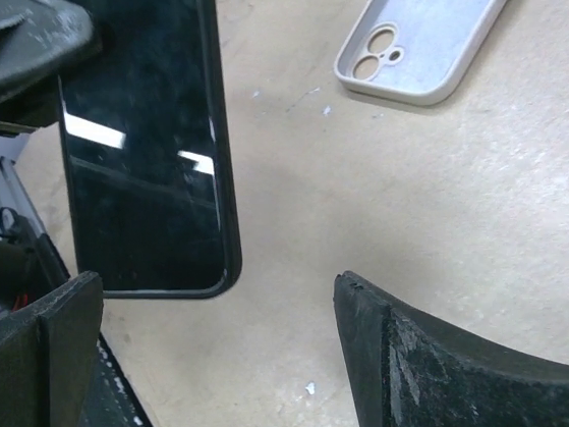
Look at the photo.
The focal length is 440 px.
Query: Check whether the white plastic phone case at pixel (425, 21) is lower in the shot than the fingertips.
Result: No.
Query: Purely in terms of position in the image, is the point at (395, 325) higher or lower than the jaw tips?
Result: The point at (395, 325) is lower in the image.
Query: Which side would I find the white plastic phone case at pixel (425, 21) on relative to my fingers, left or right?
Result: right
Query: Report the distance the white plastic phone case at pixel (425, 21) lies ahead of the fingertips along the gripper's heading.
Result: Still 16.3 cm.
